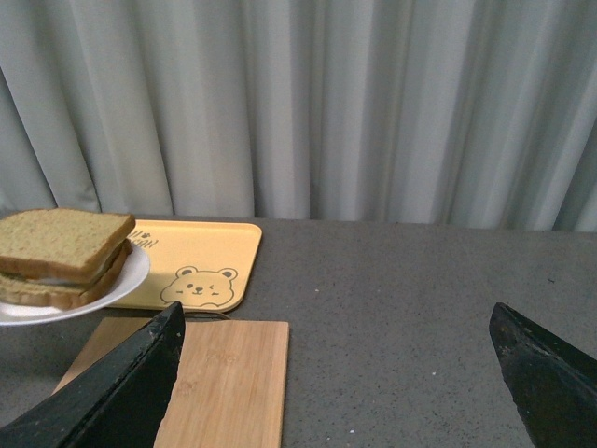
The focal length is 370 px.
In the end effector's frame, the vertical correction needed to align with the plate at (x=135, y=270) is 18.2 centimetres down.
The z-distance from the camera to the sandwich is 37.0 centimetres.
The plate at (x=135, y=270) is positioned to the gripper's left.
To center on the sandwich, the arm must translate left.
